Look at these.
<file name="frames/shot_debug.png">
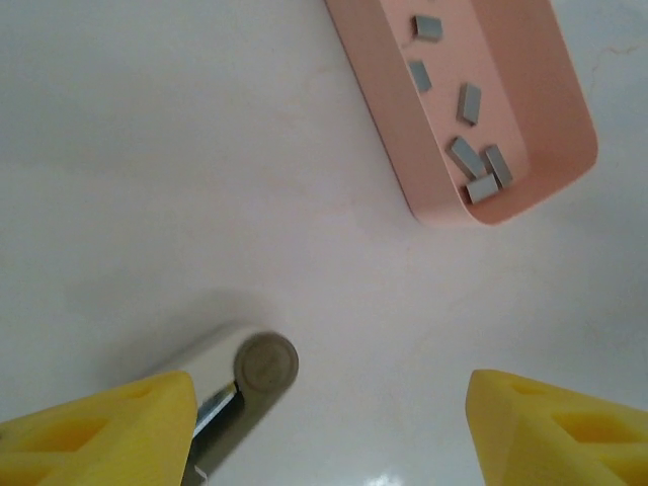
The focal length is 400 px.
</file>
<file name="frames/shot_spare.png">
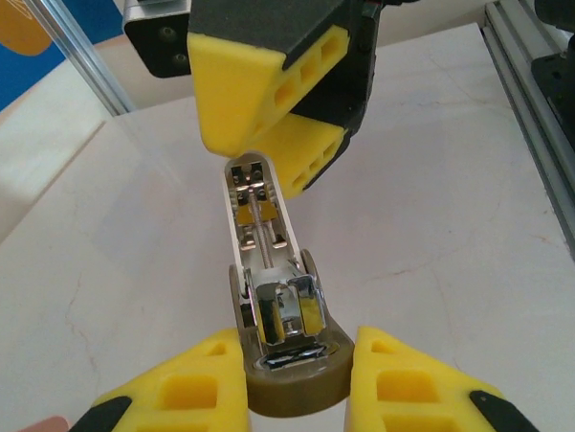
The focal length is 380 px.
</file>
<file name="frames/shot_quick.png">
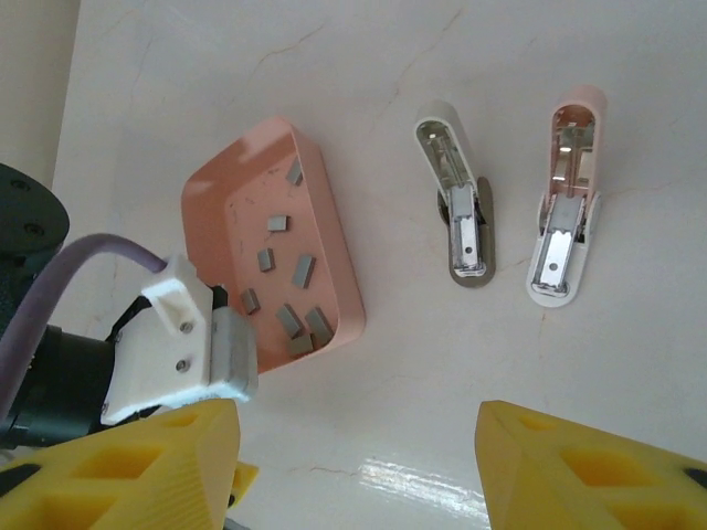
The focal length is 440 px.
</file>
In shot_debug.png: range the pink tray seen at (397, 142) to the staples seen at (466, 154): 5.9 cm
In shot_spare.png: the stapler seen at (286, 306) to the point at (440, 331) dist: 20.4 cm
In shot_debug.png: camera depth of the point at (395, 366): 21.1 cm
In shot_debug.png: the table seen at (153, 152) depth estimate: 17.0 cm
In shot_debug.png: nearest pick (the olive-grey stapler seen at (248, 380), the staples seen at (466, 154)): The olive-grey stapler
